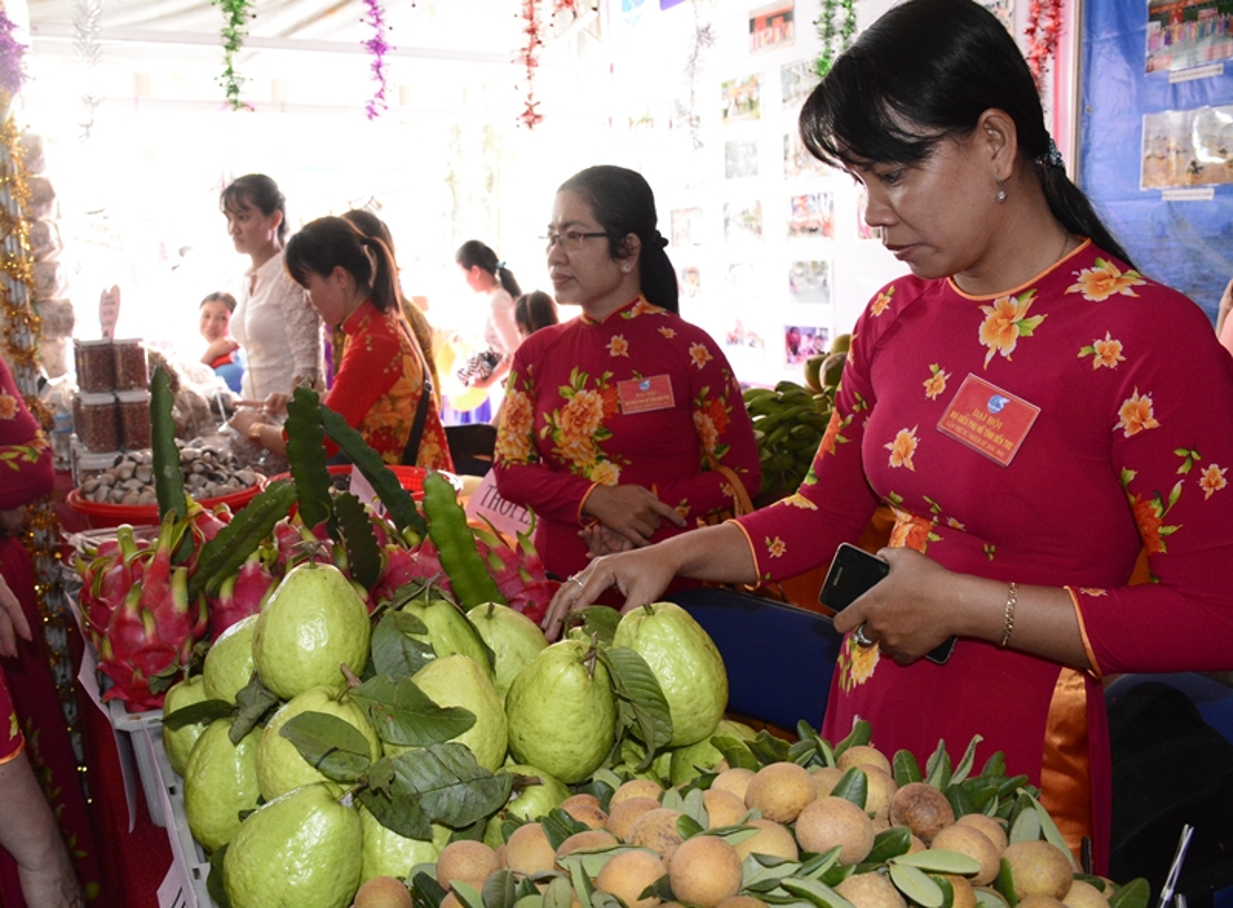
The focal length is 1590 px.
Operator: whats closer to the camera the banana bunch at (786, 433) or the woman wearing glasses at (618, 389)
Robot: the woman wearing glasses
Operator: Kindly provide the distance between the woman wearing glasses at (618, 389) and the dragon fruit at (151, 625).
Robot: 3.0 ft
Operator: I need to know: is the spot at pixel (501, 731) nearer the camera than the spot at pixel (1031, 159) is? True or false?
Robot: true
Operator: What depth does the camera see the dragon fruit at (151, 625) at?
Robot: 5.3 ft
Operator: How much distance separates the camera from the spot at pixel (883, 191)?
Robot: 5.2 ft
